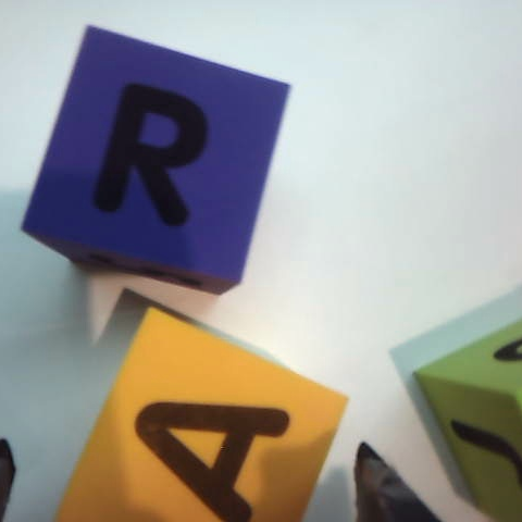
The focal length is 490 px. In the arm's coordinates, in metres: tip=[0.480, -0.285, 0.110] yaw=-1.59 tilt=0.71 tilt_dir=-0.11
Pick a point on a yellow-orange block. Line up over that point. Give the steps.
Yellow-orange block: pixel (204, 430)
Where the gripper would land: (181, 453)
Error right in the picture: about 0.005 m
Error up in the picture: about 0.005 m
Picture right, in the arm's axes = (cos(yaw), sin(yaw)) = (cos(-1.59), sin(-1.59)) = (-0.019, -1.000)
Picture up, in the arm's axes = (-sin(yaw), cos(yaw)) = (1.000, -0.019)
Move = error right * picture right + error up * picture up = 0.005 * (-0.019, -1.000) + 0.005 * (1.000, -0.019) = (0.005, -0.005) m
Goal = tip + move = (0.480, -0.285) + (0.005, -0.005) = (0.485, -0.290) m
Distance to move = sqrt(0.005^2 + (-0.005)^2) = 0.007 m
Lined up before moving (within 0.02 m)? 0.007 < 0.02, so yes
